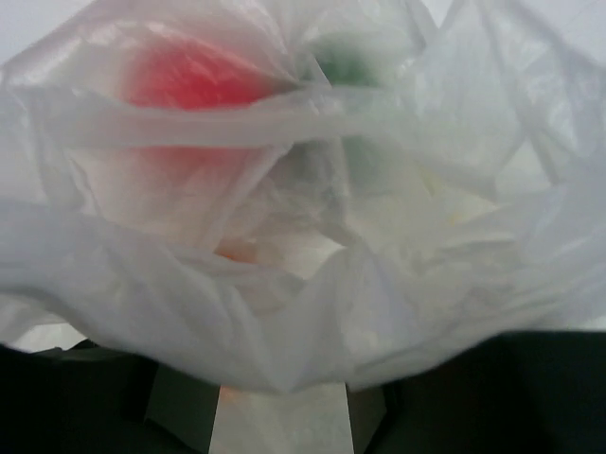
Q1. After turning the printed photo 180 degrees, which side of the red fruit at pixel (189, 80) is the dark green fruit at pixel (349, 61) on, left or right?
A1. left

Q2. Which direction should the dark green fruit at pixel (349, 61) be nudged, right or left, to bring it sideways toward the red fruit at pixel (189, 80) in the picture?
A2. left

